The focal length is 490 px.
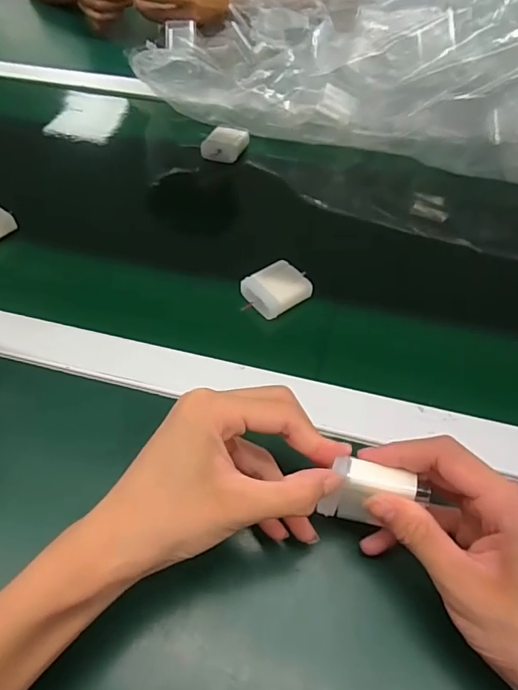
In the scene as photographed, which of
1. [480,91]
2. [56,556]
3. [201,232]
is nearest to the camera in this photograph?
[56,556]

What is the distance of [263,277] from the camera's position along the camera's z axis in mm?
416

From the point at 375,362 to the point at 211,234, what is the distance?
1.899 ft

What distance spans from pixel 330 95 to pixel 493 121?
0.590 ft

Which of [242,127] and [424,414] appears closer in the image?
[424,414]

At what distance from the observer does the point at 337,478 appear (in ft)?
0.84

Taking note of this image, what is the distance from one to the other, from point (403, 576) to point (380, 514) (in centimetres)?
6.1

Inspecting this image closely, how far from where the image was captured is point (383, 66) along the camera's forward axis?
571mm

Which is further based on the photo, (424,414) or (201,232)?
(201,232)

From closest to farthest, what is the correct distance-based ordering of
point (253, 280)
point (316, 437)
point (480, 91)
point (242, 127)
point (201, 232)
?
point (316, 437), point (253, 280), point (480, 91), point (242, 127), point (201, 232)

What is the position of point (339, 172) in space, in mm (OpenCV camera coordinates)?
(100, -215, 616)

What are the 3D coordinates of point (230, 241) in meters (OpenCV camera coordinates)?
(-0.066, -0.238, 1.134)

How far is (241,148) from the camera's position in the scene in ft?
1.86

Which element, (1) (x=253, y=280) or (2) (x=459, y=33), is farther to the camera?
(2) (x=459, y=33)

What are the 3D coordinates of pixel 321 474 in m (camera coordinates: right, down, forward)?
(0.032, 0.067, 0.252)

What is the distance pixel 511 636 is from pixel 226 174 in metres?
0.97

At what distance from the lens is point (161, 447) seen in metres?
0.24

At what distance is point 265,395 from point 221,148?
1.281ft

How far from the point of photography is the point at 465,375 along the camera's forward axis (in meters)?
0.68

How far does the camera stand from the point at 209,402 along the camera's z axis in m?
0.24

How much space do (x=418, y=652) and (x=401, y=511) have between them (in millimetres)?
86

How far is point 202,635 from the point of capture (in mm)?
266

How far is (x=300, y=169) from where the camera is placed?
61.7cm
